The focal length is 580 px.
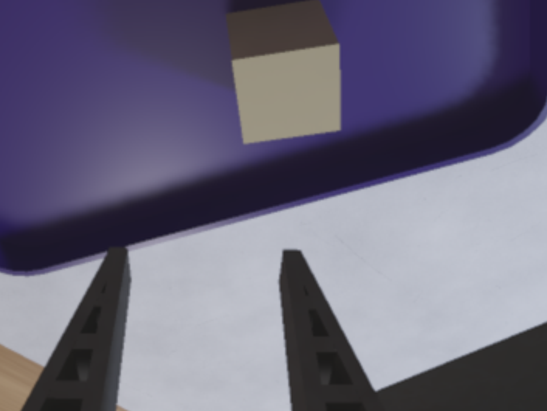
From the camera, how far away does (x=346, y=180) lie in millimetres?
217

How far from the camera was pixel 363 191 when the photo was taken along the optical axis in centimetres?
24.0

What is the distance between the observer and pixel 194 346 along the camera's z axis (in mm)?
304

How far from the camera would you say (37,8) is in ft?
0.54

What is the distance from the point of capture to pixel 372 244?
0.865ft

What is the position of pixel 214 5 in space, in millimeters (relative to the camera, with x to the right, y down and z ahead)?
(-18, -62, 173)

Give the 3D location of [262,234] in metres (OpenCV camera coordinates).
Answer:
(-0.005, 0.012, 0.251)

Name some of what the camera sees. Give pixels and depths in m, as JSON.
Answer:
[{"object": "block", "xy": [285, 70], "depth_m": 0.159}]

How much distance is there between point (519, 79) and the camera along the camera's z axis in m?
0.21

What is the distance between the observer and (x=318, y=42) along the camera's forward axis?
15.7 cm

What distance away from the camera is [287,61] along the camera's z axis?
0.16m

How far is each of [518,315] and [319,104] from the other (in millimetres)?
199
